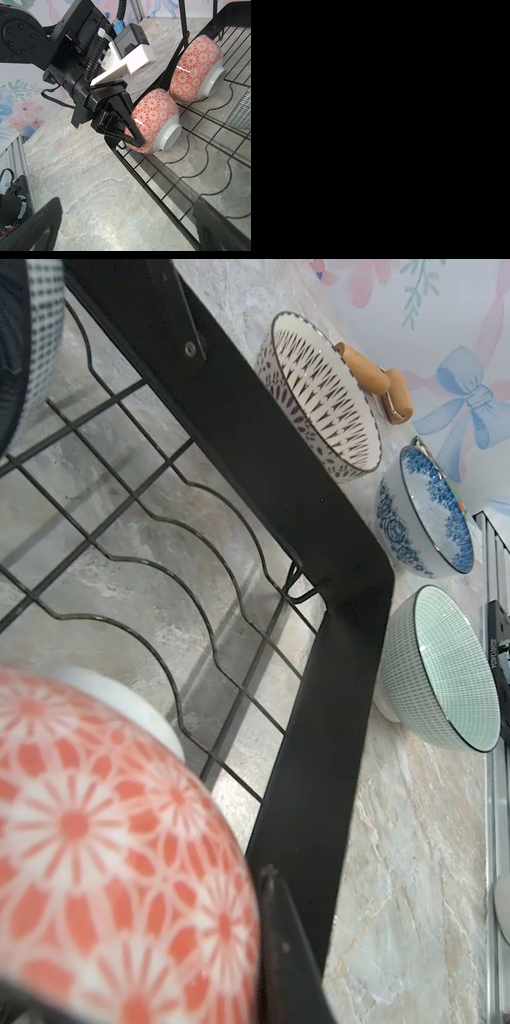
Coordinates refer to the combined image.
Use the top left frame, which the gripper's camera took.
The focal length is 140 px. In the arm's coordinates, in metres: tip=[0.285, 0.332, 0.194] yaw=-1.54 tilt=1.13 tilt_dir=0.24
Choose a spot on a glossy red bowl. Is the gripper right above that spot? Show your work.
Glossy red bowl: pixel (154, 121)
Spot straight below the gripper: (174, 222)
Error right in the image ~ 0.008 m (measured parallel to the ground, though from here the point appears left of the landing spot)
Error up in the image ~ 0.114 m
Image right, in the arm's axes = (cos(yaw), sin(yaw)) = (cos(-1.54), sin(-1.54)) = (0.031, -1.000)
Image up, in the arm's axes = (-sin(yaw), cos(yaw)) = (1.000, 0.031)
Move = error right * image right + error up * image up = 0.008 * (0.031, -1.000) + 0.114 * (1.000, 0.031) = (0.114, -0.004) m
Target = tip + move = (0.285, 0.332) + (0.114, -0.004) = (0.399, 0.328) m
Distance to move = sqrt(0.114**2 + (-0.004)**2) = 0.114 m
Lined up (within 0.02 m)? 0.114 >= 0.02, so no
